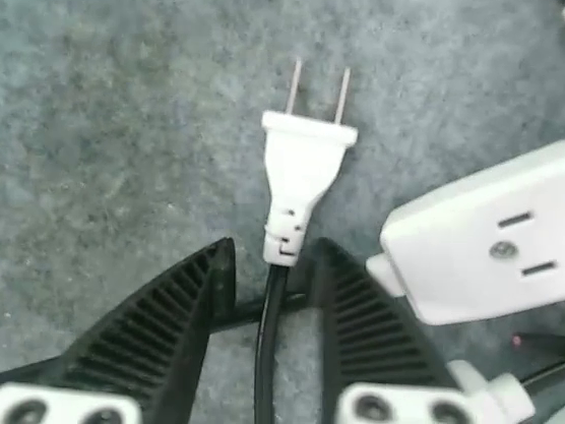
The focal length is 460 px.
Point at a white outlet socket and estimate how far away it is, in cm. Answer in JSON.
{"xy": [495, 237], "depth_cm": 10.3}
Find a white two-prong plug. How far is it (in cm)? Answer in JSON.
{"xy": [301, 155], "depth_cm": 11.5}
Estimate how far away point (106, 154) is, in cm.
12.9
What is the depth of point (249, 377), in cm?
13.3
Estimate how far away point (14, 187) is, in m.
0.131
